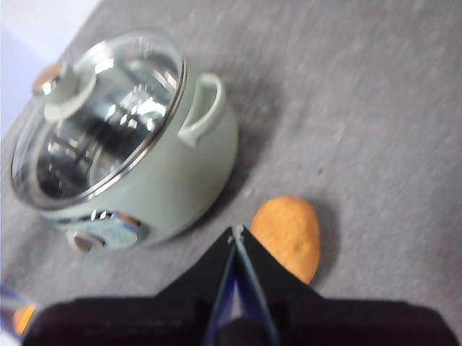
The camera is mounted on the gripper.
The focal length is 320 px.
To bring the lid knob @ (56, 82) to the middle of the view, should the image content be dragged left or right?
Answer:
right
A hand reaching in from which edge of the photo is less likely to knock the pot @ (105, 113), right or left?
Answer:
right
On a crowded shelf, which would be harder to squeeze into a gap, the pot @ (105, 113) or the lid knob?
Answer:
the pot
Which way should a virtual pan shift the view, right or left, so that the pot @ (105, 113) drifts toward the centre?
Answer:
left
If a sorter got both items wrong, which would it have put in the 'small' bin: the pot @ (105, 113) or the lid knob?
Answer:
the pot
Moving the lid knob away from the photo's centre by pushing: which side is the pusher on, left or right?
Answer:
right
